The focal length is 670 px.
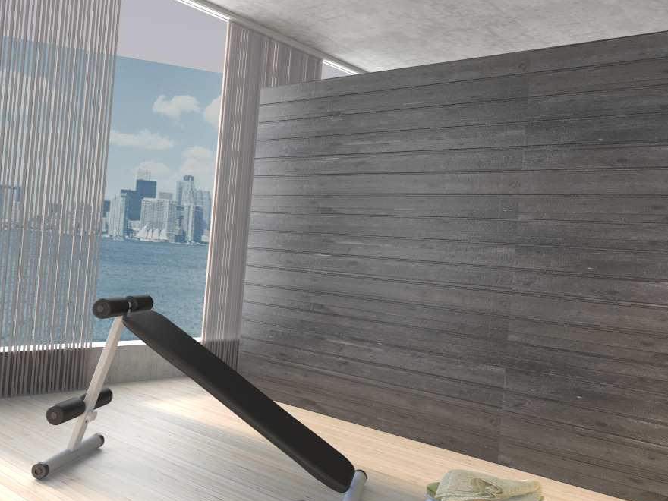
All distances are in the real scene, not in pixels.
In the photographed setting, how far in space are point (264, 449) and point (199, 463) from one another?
41 cm

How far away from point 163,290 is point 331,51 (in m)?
28.7

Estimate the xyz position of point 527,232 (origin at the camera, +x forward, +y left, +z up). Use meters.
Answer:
(3.46, -0.98, 0.09)

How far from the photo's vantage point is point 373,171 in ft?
13.4

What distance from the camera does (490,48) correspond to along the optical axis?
17.9 feet

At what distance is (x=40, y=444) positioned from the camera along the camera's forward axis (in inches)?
123

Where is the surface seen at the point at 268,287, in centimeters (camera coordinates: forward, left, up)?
(459, 45, -25)

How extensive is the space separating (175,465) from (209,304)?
7.22 ft

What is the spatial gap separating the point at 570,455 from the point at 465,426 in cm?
56

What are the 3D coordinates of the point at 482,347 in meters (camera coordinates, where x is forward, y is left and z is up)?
(3.58, -0.78, -0.51)

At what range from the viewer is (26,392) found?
401cm

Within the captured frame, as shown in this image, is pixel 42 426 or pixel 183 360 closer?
pixel 183 360

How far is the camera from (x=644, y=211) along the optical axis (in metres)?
3.12

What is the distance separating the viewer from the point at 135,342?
480 centimetres

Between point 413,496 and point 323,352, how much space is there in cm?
148

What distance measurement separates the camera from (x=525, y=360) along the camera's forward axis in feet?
11.2

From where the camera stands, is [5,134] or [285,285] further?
[5,134]

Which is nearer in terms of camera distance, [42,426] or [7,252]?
[42,426]

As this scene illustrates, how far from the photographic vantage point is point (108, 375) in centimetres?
454

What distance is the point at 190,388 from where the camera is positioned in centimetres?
466

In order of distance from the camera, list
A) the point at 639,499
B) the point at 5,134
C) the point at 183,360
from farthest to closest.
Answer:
the point at 5,134
the point at 639,499
the point at 183,360

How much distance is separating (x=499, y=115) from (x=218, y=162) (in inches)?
90.8

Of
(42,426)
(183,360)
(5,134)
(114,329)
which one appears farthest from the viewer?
(5,134)
